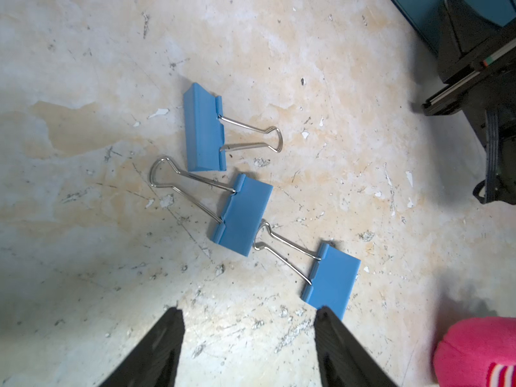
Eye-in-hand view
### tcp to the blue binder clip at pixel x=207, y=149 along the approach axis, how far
Approx. 0.077 m.

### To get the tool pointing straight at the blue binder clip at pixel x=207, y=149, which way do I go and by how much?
Go 0.030 m left and 0.048 m up.

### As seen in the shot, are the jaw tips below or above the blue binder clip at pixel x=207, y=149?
The jaw tips appear below the blue binder clip at pixel x=207, y=149 in the shot.

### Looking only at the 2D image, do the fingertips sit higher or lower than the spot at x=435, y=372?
The fingertips are higher in the 2D image.

